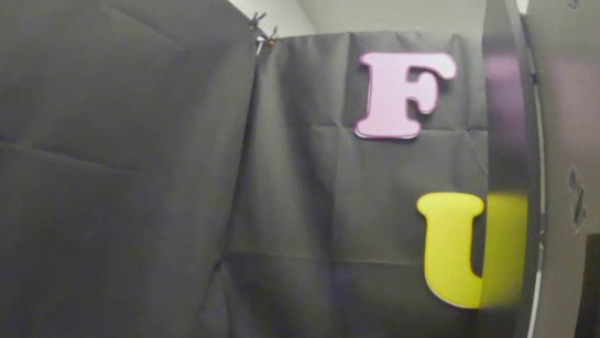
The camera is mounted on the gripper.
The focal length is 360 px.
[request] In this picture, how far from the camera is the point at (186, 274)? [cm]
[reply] approximately 83.0 centimetres
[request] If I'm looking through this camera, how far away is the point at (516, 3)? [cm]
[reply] approximately 39.4 centimetres
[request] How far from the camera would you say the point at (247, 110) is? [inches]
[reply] approximately 44.7 inches
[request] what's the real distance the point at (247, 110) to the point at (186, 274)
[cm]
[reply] approximately 60.9 centimetres
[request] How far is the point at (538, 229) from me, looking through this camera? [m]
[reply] approximately 0.314 metres
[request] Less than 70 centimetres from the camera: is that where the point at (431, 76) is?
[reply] no
